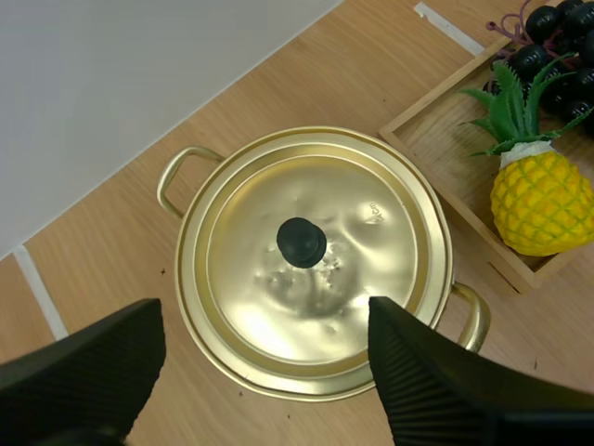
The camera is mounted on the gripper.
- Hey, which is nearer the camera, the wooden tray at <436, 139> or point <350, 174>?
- Point <350, 174>
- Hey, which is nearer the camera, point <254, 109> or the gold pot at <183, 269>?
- The gold pot at <183, 269>
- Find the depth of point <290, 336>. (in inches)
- 8.3 in
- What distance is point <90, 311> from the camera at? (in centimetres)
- 31.5 cm
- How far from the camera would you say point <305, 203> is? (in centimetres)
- 23.0 cm
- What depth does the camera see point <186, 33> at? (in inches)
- 11.3 in
